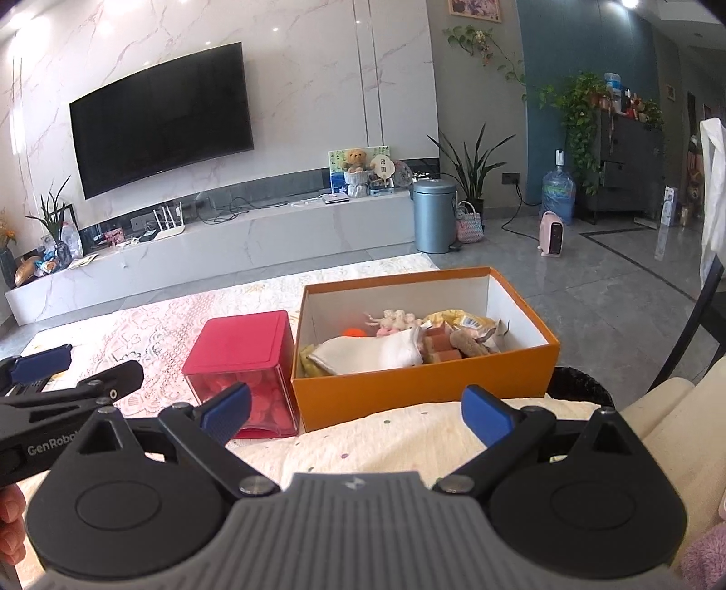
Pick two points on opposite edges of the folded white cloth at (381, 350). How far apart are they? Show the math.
Actual span ~ 11.9 cm
Opposite edges: (313, 360), (420, 345)
Apparent span = sqrt((420 - 313)**2 + (360 - 345)**2) = 108 px
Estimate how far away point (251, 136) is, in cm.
166.1
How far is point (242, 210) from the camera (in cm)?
190.9
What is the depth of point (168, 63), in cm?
132.4
